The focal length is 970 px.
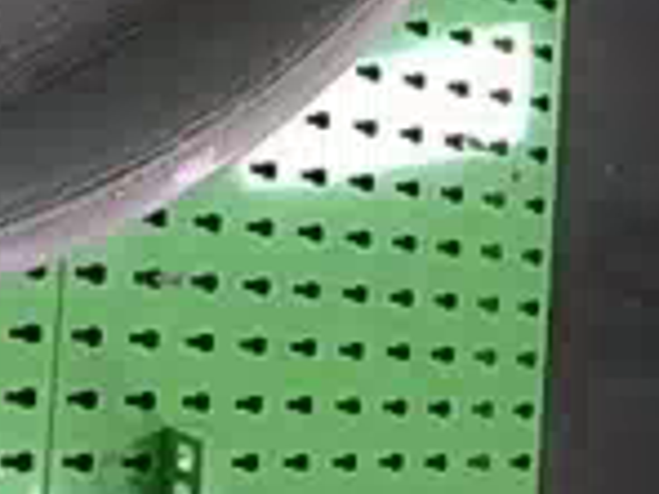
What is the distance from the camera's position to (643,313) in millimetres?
1142

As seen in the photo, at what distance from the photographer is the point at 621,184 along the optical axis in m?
1.126

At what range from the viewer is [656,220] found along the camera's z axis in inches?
45.51

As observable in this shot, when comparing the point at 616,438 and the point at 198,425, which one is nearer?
the point at 198,425

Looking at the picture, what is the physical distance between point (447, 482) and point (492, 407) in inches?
3.33

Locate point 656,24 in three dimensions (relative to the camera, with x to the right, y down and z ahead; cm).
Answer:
(34.8, -24.3, 115.5)

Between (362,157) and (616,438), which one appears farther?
(616,438)

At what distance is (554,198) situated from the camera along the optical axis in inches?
42.28

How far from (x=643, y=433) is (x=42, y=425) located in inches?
27.68

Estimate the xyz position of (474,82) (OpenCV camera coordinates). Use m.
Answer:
(0.127, -0.152, 0.942)

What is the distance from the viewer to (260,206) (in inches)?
32.17

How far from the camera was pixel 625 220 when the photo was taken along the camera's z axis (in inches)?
44.43

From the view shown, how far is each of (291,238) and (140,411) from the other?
7.78 inches

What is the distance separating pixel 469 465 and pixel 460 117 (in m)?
0.321

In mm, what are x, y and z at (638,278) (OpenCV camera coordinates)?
(327, 36, 1138)

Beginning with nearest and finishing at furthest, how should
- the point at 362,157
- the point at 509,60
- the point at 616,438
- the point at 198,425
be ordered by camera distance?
1. the point at 198,425
2. the point at 362,157
3. the point at 509,60
4. the point at 616,438

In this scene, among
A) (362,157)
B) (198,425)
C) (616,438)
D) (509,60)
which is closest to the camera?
(198,425)

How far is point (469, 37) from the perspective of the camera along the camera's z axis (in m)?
0.948

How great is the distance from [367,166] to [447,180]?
0.088 meters

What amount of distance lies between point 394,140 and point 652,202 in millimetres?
392

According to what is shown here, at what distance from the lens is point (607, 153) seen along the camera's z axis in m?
1.115

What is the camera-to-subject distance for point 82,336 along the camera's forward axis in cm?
73.4
